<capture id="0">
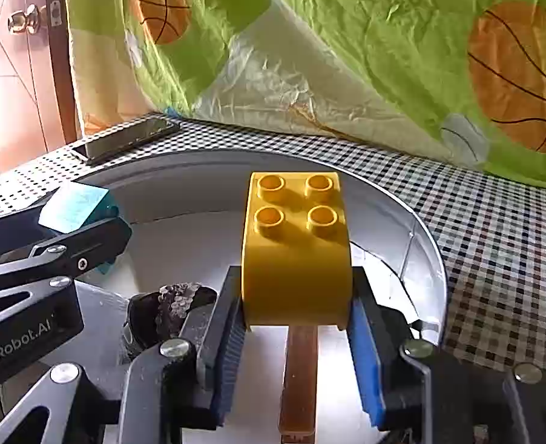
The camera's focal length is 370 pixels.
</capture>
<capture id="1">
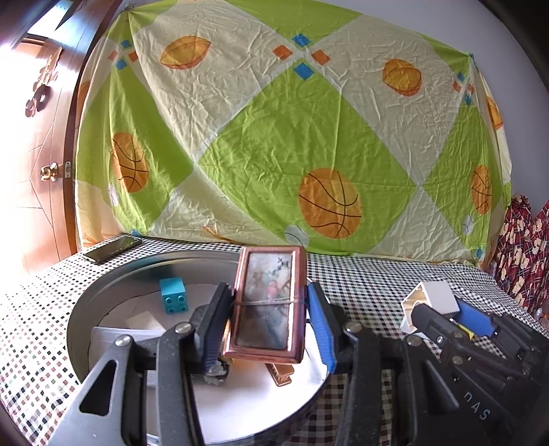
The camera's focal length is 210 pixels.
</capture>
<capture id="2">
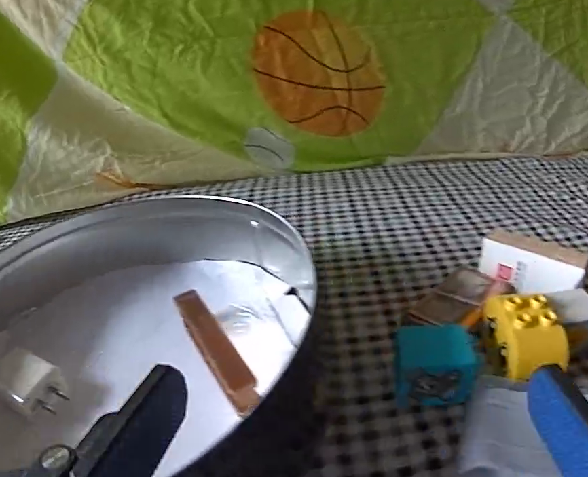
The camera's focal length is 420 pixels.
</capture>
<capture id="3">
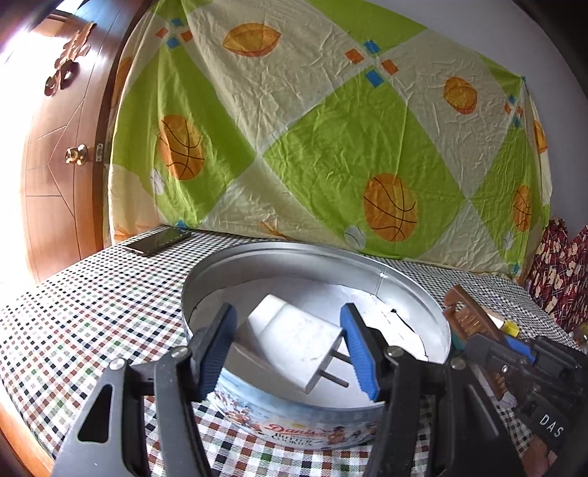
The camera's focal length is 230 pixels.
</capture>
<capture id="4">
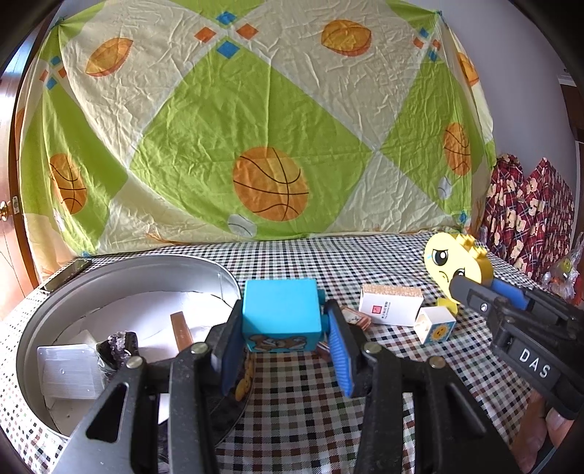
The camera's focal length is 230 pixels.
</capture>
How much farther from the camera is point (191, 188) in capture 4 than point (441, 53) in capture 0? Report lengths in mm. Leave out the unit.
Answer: 86
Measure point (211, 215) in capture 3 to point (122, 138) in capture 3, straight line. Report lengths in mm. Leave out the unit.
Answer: 344
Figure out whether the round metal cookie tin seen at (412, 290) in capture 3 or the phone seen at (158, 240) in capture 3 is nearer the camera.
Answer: round metal cookie tin
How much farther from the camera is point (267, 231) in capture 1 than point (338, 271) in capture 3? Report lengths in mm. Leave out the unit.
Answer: 167
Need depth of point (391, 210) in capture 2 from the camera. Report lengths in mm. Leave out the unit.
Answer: 421
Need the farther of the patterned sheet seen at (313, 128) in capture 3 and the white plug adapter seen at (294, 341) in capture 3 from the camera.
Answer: patterned sheet
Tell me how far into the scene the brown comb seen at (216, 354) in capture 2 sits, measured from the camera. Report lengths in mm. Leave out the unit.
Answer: 211
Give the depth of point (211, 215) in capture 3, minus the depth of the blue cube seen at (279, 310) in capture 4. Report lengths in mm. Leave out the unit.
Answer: 401
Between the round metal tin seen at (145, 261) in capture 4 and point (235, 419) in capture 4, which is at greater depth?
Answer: round metal tin seen at (145, 261) in capture 4
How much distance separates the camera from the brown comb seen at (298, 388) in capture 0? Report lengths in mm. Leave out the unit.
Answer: 159
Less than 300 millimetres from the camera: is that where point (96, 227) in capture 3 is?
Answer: No.
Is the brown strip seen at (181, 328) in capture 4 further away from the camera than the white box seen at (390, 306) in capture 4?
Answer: No.
